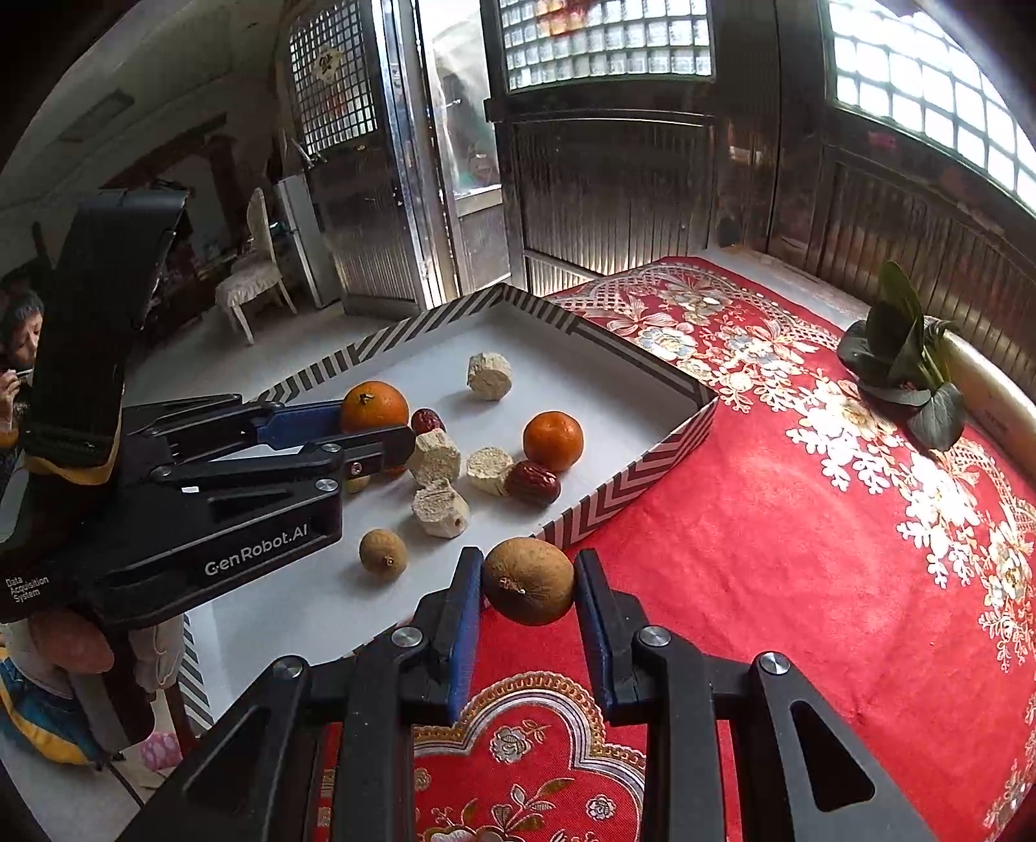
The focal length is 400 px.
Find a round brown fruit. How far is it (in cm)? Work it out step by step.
Pixel: (526, 577)
Edges: (528, 537), (528, 625)
Size in pixels = 625 - 537 = 88 px
Physical size ≈ 2.5 cm
Distance from the camera = focal length × physical size / size in pixels = 400 × 2.5 / 88 = 11.4 cm
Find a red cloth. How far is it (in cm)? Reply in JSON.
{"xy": [807, 533], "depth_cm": 18.2}
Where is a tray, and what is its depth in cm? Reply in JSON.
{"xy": [641, 413], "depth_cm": 25.1}
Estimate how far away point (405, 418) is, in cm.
17.4
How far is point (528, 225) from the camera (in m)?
1.026
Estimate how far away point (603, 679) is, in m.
0.071
